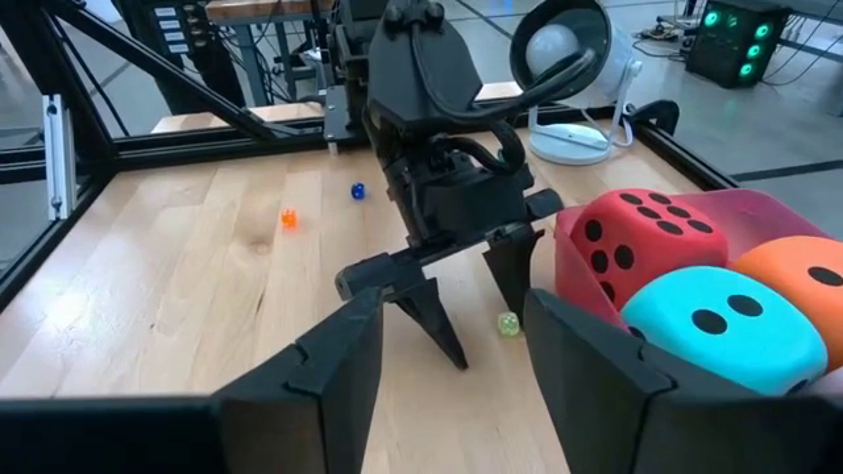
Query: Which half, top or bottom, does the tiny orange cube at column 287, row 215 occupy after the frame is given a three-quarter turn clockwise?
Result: bottom
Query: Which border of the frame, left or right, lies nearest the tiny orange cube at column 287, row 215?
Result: left
